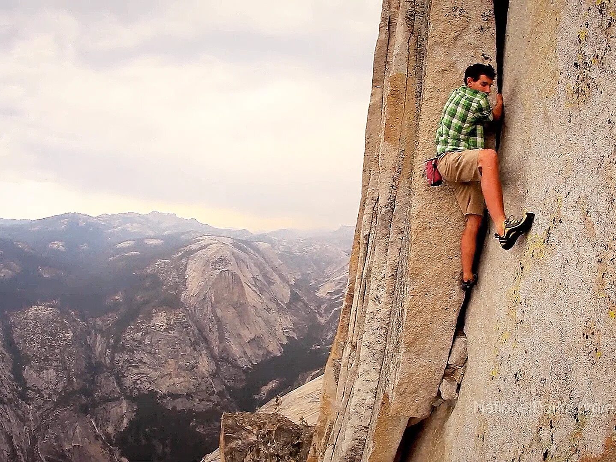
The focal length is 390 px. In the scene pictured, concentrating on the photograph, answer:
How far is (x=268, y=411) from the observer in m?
17.1

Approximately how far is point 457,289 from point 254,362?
133ft

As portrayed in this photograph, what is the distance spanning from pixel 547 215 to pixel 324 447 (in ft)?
17.5

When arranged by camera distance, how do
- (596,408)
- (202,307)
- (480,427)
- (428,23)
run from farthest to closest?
(202,307), (428,23), (480,427), (596,408)

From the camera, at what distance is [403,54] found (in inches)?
202

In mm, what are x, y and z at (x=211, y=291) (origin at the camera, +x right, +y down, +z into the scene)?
(-10758, 6780, 44884)

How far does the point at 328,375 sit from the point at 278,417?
2.26 metres

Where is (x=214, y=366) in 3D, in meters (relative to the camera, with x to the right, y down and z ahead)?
(-9.34, 13.60, 40.02)

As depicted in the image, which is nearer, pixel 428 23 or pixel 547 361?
pixel 547 361

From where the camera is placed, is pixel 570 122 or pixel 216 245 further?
pixel 216 245

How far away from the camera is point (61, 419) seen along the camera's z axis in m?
34.3

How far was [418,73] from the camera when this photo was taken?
16.7ft

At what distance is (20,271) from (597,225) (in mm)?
63667

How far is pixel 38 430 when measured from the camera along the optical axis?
33.8m

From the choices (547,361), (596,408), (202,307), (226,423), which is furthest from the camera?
(202,307)

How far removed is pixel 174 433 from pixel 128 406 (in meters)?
5.70

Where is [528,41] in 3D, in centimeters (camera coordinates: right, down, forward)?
(209, -179, 360)

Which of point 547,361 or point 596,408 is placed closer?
point 596,408

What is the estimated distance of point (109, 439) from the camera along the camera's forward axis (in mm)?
32943

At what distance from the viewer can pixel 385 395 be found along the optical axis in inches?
200

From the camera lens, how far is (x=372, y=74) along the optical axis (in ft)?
21.8

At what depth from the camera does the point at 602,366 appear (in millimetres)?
2375

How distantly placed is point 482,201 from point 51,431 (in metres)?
41.1
